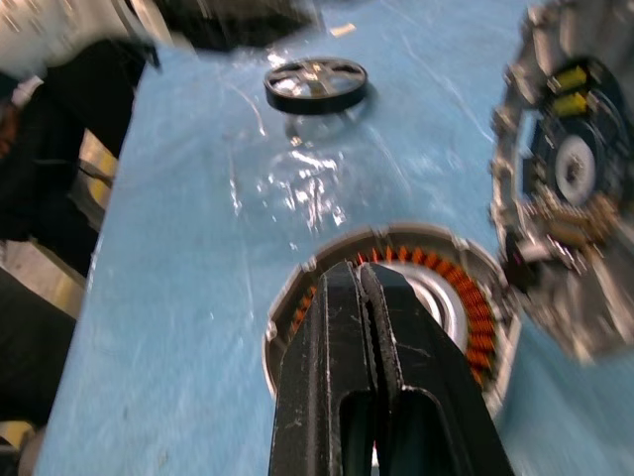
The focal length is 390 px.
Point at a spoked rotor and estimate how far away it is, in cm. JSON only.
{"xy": [315, 83], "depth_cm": 31.4}
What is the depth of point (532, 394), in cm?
14.2
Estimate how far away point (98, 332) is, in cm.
24.7
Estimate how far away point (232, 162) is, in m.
0.322
